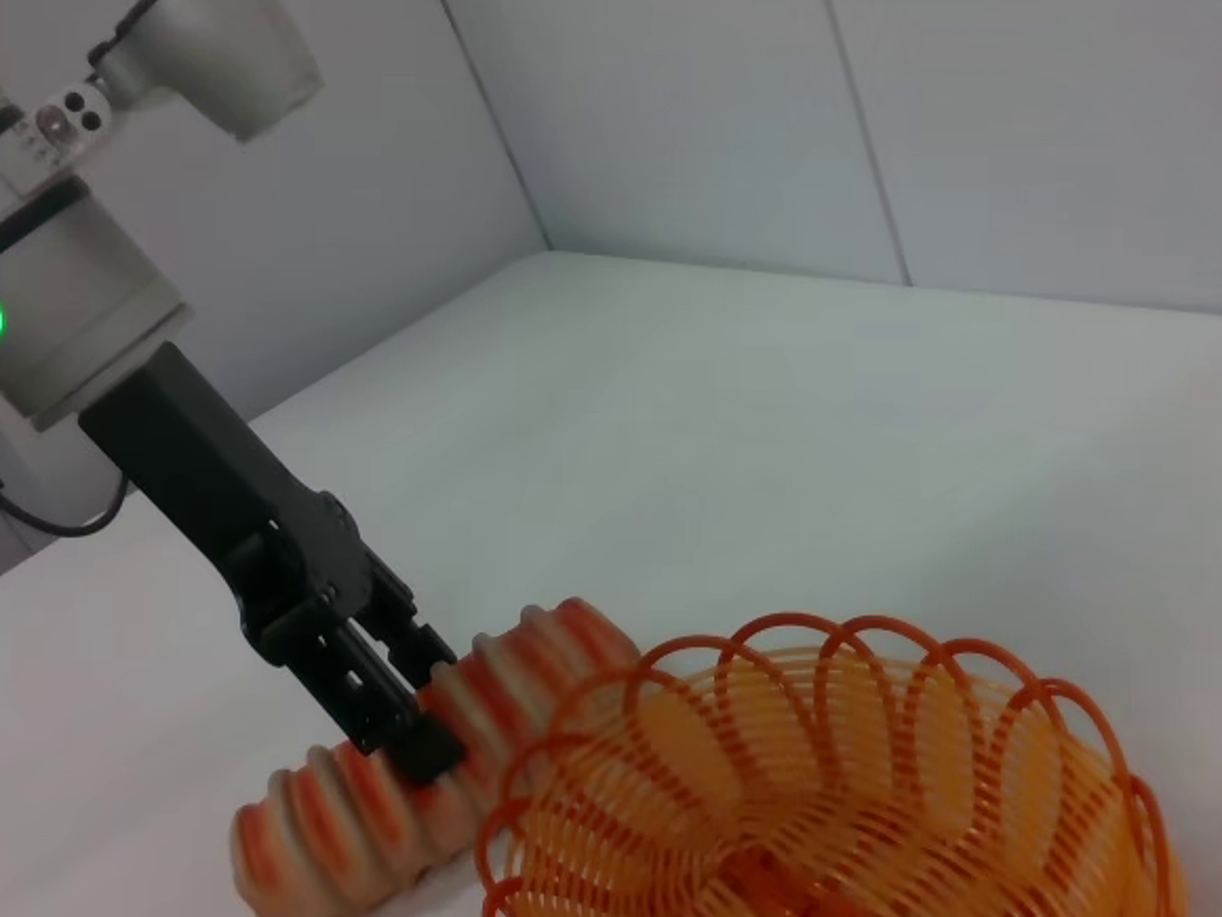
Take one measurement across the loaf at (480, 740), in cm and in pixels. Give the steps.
Real span ≈ 15.4 cm
Endpoints: (243, 899), (629, 641)
Apparent span = √((629 − 243)² + (899 − 641)²) = 464 px
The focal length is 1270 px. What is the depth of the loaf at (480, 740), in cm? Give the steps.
Depth = focal length × real span / apparent span = 1270 × 15.4 / 464 = 42.2 cm
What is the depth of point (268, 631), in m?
0.401
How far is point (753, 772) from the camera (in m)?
0.387
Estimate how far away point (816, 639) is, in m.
0.480
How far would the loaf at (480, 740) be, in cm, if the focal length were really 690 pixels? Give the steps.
Depth = focal length × real span / apparent span = 690 × 15.4 / 464 = 22.9 cm
